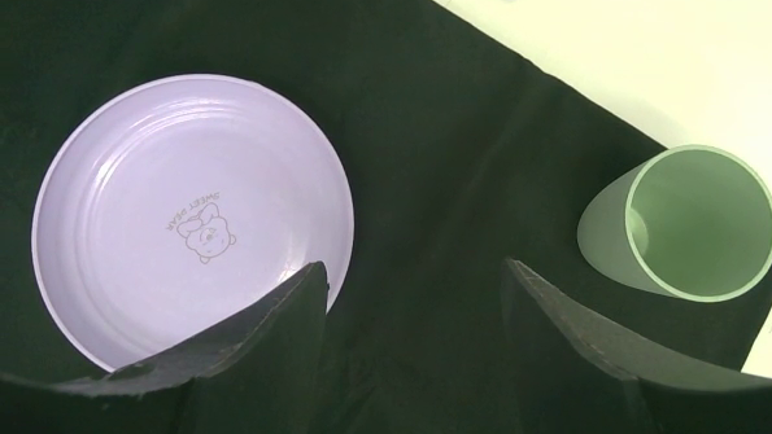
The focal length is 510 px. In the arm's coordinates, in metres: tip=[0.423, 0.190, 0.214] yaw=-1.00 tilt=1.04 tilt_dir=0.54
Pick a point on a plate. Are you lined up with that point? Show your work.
Plate: at (197, 189)
Spot straight below the gripper: (402, 287)
Error right in the image ≈ -0.136 m
Error up in the image ≈ 0.065 m
Image right, in the arm's axes = (cos(yaw), sin(yaw)) = (cos(-1.00), sin(-1.00)) = (0.540, -0.841)
Image up, in the arm's axes = (-sin(yaw), cos(yaw)) = (0.841, 0.540)
Move = error right × image right + error up × image up = -0.136 × (0.540, -0.841) + 0.065 × (0.841, 0.540) = (-0.019, 0.149) m
Goal = tip + move = (0.423, 0.190) + (-0.019, 0.149) = (0.404, 0.339) m
Length of the move = √((-0.019)² + 0.149²) = 0.150 m
Lined up (within 0.02 m)? 0.150 ≥ 0.02, so no
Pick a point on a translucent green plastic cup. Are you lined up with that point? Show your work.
Translucent green plastic cup: at (684, 227)
Spot straight below the gripper: (402, 287)
Error right in the image ≈ 0.176 m
Error up in the image ≈ 0.035 m
Image right, in the arm's axes = (cos(yaw), sin(yaw)) = (cos(-1.00), sin(-1.00)) = (0.540, -0.841)
Image up, in the arm's axes = (-sin(yaw), cos(yaw)) = (0.841, 0.540)
Move = error right × image right + error up × image up = 0.176 × (0.540, -0.841) + 0.035 × (0.841, 0.540) = (0.124, -0.129) m
Goal = tip + move = (0.423, 0.190) + (0.124, -0.129) = (0.547, 0.061) m
Length of the move = √(0.124² + (-0.129)²) = 0.179 m
Lined up (within 0.02 m)? 0.179 ≥ 0.02, so no
